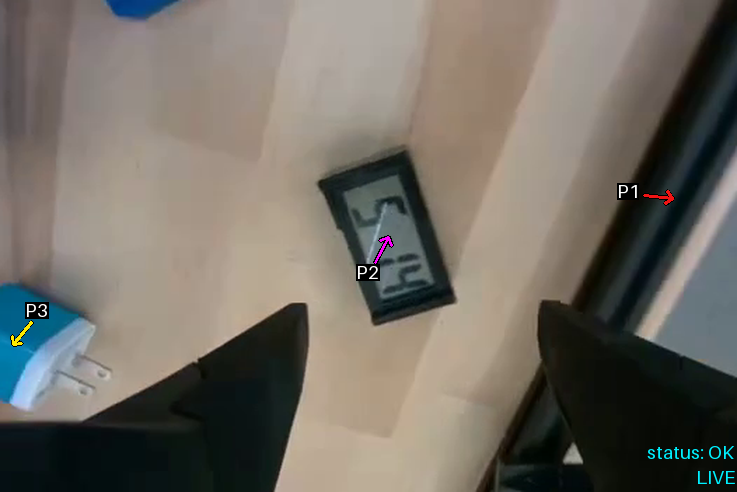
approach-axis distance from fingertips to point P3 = 5.2 cm
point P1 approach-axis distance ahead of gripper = 7.2 cm
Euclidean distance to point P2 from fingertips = 7.1 cm
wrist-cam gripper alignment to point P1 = right by 9.7 cm, up by 1.3 cm
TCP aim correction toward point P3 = left by 15.4 cm, down by 3.9 cm
